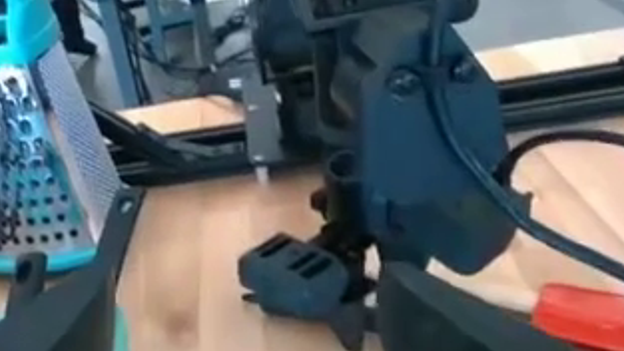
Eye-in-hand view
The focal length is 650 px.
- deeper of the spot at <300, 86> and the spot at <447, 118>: spot at <300, 86>
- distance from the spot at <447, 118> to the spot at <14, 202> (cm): 38.0
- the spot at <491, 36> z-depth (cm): 299.9
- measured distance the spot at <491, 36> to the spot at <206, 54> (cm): 126.2
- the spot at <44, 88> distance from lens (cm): 46.4
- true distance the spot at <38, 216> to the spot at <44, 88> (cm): 11.3
